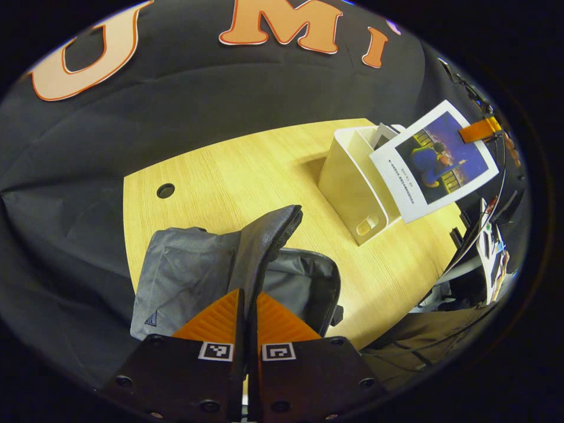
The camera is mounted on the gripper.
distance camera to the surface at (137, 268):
328mm
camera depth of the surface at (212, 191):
487mm
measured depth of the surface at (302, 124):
708mm
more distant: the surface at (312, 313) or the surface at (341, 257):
the surface at (341, 257)
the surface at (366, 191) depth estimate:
374mm
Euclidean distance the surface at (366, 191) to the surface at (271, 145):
383mm
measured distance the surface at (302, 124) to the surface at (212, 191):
501mm
